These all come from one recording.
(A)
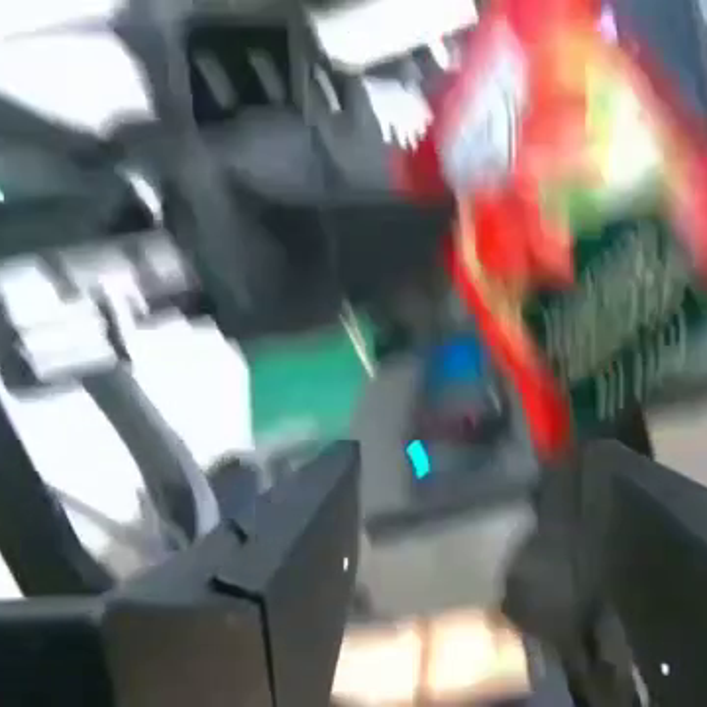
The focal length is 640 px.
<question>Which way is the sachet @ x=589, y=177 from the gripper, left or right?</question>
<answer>Right</answer>
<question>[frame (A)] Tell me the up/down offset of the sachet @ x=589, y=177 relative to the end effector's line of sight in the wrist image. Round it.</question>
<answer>2 in up</answer>
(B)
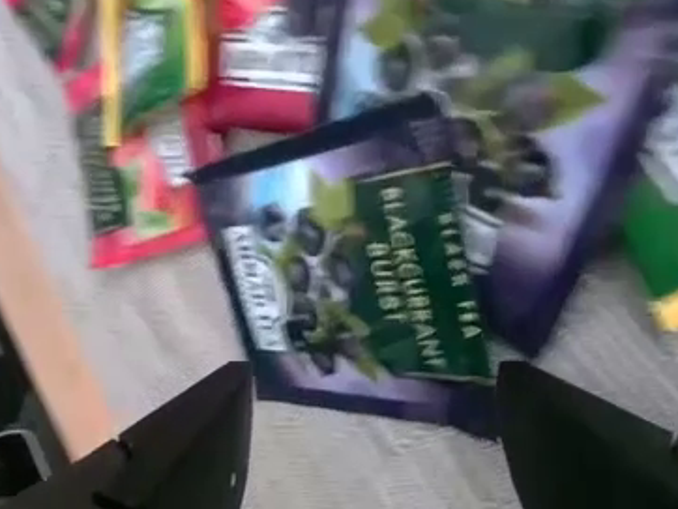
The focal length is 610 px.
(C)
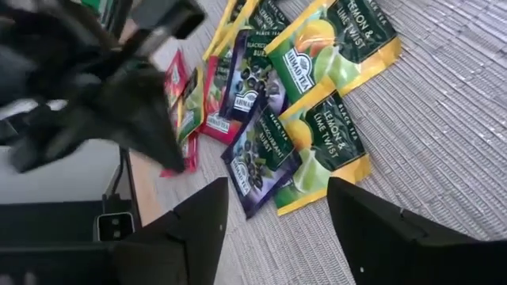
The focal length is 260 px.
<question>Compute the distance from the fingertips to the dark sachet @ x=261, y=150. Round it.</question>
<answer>3 in</answer>
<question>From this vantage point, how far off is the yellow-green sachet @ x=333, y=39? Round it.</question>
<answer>6 in</answer>
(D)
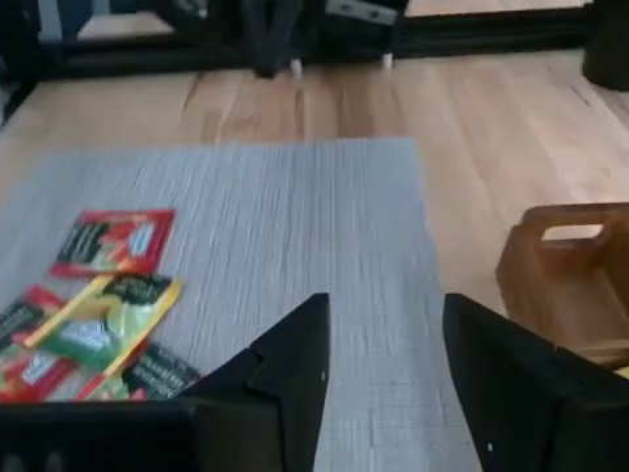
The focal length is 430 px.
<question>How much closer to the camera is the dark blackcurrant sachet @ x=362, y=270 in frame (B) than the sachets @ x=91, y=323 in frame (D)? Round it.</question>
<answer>6 in</answer>
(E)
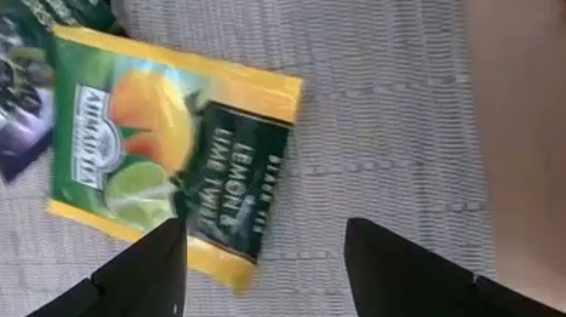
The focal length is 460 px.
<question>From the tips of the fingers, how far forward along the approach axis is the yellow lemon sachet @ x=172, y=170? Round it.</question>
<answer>1 in</answer>
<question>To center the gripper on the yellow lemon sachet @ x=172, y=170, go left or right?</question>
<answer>Left</answer>
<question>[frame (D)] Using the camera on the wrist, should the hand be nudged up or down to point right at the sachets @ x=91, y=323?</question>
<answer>Down</answer>
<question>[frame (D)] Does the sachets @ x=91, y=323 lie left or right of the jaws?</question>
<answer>Left</answer>
